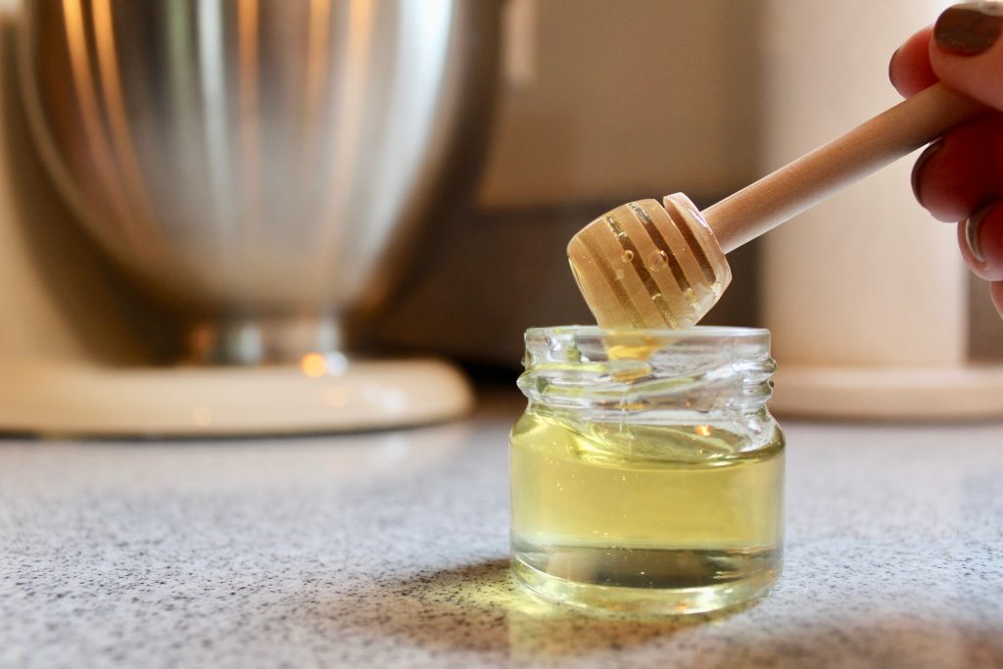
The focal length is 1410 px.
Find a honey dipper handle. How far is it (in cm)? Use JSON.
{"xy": [837, 164], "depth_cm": 24.4}
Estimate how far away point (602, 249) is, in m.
0.241
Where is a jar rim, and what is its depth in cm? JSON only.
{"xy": [649, 368], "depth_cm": 23.6}
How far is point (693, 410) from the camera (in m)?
0.238
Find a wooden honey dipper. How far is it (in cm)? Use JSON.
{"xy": [694, 243], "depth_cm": 24.0}
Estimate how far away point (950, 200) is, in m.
0.276
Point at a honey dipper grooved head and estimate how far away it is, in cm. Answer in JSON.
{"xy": [650, 264], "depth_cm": 23.8}
